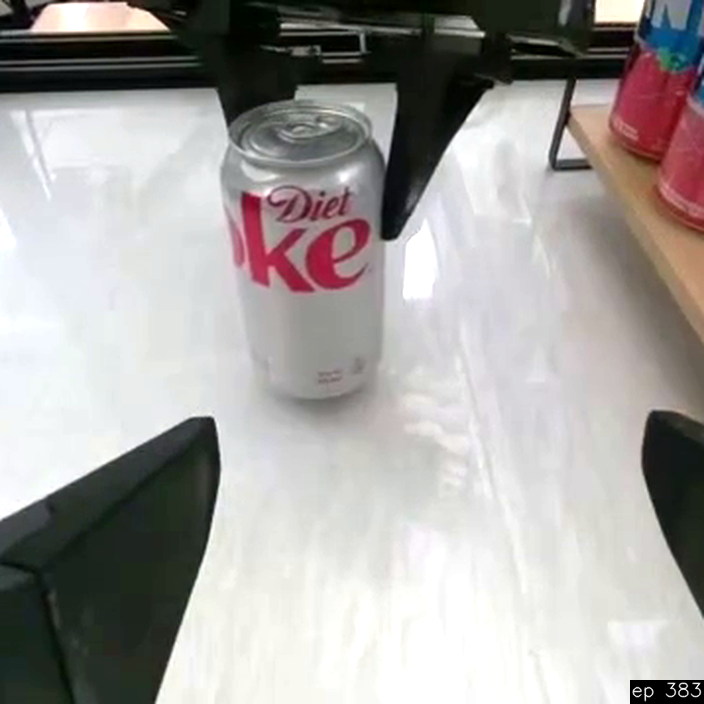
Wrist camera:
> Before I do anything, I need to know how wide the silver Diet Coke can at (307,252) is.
6.0 centimetres
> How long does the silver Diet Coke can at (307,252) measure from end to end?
12.6 centimetres
